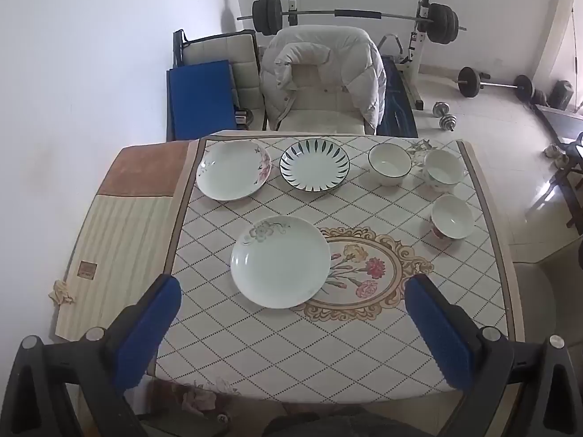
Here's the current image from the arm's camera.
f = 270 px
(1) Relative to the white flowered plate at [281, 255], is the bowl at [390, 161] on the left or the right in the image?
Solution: right
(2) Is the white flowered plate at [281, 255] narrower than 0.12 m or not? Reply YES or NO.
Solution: NO
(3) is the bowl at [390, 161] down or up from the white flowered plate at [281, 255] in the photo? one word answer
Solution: up
